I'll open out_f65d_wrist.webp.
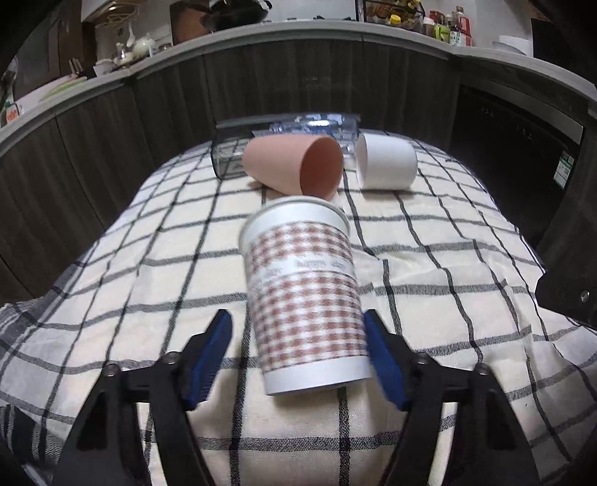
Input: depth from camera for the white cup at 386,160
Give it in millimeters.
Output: about 215 mm
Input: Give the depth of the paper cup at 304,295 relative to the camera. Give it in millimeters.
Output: about 97 mm
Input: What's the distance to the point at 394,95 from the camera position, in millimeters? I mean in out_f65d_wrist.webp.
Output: about 662 mm
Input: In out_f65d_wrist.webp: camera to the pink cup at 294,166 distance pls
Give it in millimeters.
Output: about 196 mm
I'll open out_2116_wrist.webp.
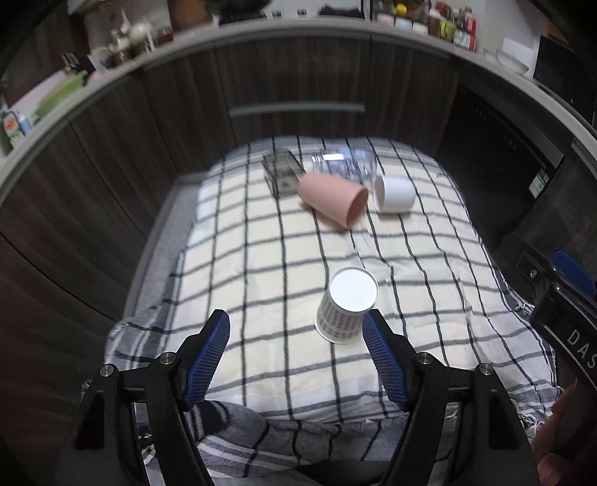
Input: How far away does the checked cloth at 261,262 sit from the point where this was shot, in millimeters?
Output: about 348 mm
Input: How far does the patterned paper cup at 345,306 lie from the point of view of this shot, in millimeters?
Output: about 209 mm
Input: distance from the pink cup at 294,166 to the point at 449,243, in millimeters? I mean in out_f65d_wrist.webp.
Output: about 168 mm
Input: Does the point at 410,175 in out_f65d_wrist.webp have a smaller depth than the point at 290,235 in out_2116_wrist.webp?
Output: yes
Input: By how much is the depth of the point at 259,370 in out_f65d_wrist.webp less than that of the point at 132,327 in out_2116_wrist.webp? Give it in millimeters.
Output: 117 mm
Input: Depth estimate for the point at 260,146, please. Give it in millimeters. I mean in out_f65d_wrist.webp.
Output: about 235 mm
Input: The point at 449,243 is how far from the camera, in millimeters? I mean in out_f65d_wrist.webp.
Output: about 189 mm
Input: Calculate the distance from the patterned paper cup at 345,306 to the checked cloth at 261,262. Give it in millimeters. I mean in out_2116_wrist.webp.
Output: about 175 mm
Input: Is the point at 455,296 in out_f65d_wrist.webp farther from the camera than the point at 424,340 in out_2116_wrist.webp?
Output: no
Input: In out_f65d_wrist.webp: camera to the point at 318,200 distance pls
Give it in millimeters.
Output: about 122 mm
